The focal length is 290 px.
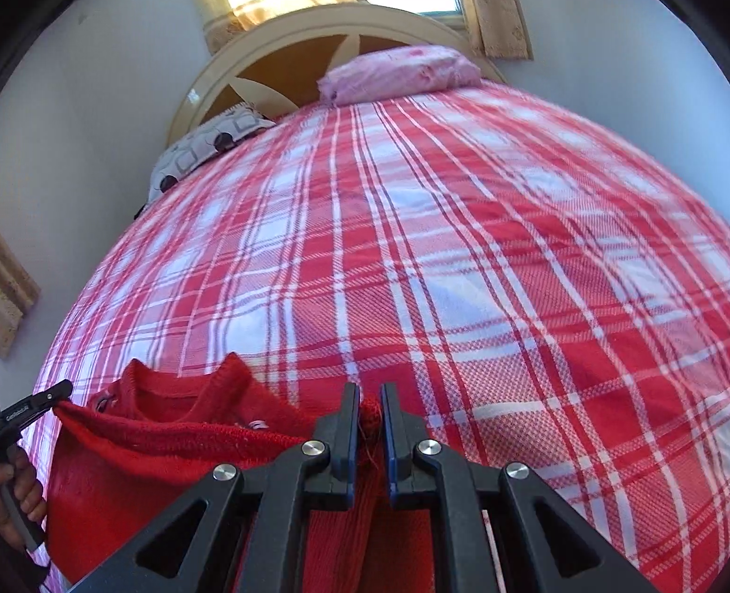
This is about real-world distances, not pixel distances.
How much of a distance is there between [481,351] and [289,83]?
143.4 cm

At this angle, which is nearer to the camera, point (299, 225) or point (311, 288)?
point (311, 288)

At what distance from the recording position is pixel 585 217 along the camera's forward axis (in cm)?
20.2

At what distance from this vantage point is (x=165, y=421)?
162mm

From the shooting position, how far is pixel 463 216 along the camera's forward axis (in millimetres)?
239

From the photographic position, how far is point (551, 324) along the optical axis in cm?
14.7

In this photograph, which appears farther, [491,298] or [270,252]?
[270,252]

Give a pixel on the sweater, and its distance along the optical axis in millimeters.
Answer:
(152, 443), 142 millimeters

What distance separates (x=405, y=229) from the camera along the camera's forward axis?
0.245 metres

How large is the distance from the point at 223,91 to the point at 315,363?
1.515 meters

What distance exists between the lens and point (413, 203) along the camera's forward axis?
0.273 meters

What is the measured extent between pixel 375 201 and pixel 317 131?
467 millimetres

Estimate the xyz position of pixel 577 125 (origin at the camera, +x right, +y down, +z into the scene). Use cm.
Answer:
(41.9, -35.1, 38.2)

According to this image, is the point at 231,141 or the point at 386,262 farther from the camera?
the point at 231,141

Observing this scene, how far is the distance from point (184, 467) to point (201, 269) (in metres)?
0.242

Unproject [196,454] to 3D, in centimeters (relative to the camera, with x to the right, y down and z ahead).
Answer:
(-10.6, 9.6, 13.8)

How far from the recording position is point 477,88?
0.733m

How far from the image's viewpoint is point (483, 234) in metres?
0.215
